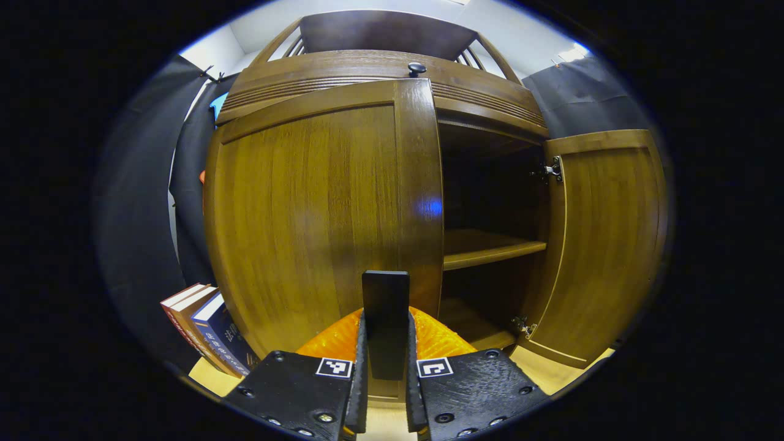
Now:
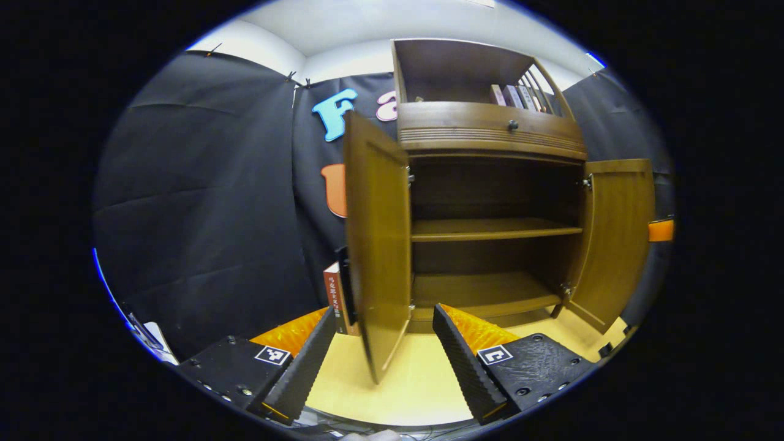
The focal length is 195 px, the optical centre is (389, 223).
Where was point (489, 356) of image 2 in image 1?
on the gripper
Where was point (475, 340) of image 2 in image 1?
on the gripper
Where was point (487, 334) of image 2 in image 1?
on the gripper
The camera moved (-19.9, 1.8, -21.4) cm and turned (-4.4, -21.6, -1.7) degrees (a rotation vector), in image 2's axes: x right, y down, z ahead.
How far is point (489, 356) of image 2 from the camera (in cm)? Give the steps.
Same point in image 1: it moves with the camera, so can't triangulate
Estimated depth ~ 6.0 cm
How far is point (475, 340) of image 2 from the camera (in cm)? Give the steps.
Same point in image 1: it moves with the camera, so can't triangulate
Estimated depth ~ 8.3 cm
